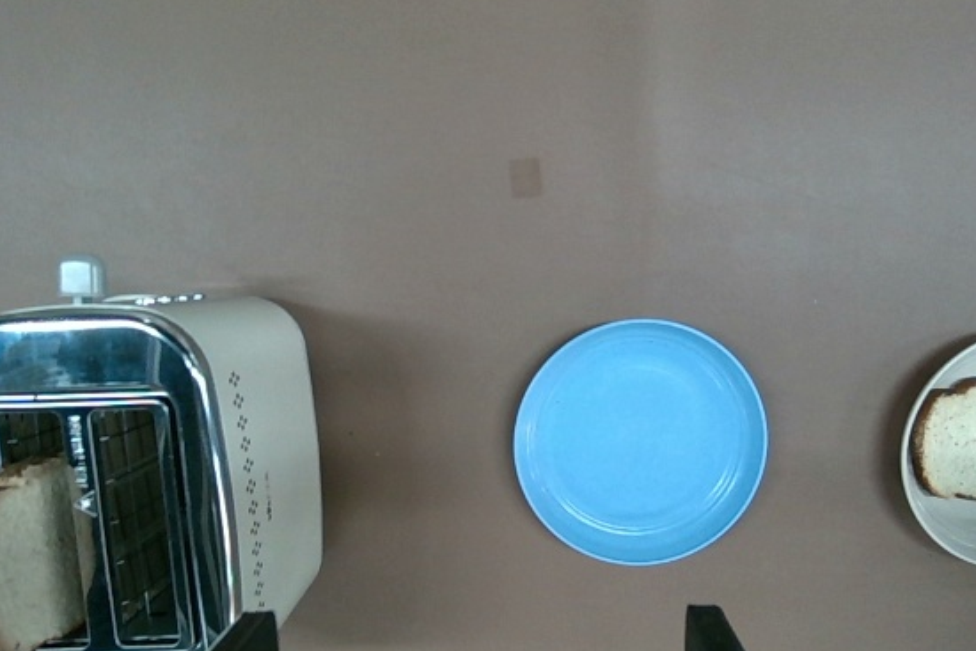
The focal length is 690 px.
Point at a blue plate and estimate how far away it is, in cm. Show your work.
Pixel: (641, 435)
Edge pixels: (515, 442), (767, 442)
Apparent span = 767 - 515 = 252 px
Real span: about 19.8 cm
Distance from the camera = focal length * real span / apparent span = 690 * 19.8 / 252 = 54.2 cm
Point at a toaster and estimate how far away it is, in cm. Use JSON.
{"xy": [173, 400], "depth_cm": 37.1}
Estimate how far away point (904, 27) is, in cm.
51.6
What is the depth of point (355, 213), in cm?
53.3
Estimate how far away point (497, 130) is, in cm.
52.5
